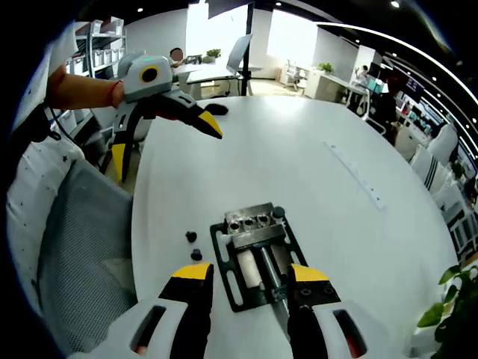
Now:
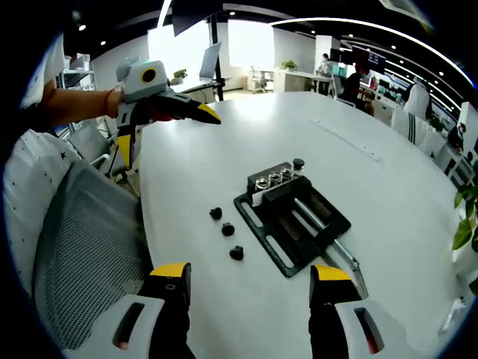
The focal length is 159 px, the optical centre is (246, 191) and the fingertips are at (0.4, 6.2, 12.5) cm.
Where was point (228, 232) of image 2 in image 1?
[195, 258]
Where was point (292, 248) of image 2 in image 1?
[244, 290]
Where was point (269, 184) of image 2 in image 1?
[240, 228]
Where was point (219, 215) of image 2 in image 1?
[194, 239]
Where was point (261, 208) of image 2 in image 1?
[229, 246]
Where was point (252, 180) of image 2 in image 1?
[228, 217]
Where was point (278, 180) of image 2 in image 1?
[251, 226]
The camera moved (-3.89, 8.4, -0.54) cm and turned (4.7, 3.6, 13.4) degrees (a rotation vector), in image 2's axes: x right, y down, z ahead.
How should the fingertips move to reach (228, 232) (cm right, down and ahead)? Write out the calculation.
Same point in image 1: (195, 258)
Lens distortion: too large to triangulate
Estimated depth ≈ 22.1 cm
Right of the camera = (x - centre x) * depth / focal length = (228 - 246) * 22.1 / 159 = -2.5 cm
Down from the camera = (y - centre y) * depth / focal length = (232 - 191) * 22.1 / 159 = 5.7 cm
From the fingertips = (right, down, depth) - fingertips = (-2.5, 5.7, 22.1) - (0.4, 6.2, 12.5) = (-2.9, -0.5, 9.6) cm
If I closed now, would that point be between the fingertips? no
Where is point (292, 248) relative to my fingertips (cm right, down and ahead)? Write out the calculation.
Same point in image 1: (244, 290)
Lens distortion: too large to triangulate
Estimated depth ≈ 19.4 cm
Right of the camera ≈ 6.0 cm
Down from the camera ≈ 7.4 cm
From the fingertips = (right, down, depth) - fingertips = (6.0, 7.4, 19.4) - (0.4, 6.2, 12.5) = (5.6, 1.2, 6.9) cm
If I closed now, would that point be between the fingertips? no
